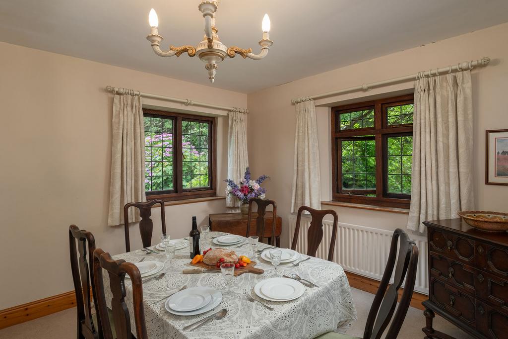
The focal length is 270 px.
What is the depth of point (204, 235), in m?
2.12
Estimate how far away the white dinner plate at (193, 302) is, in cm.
121.8
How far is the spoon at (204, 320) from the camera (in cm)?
114.7
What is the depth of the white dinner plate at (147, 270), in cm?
161.4
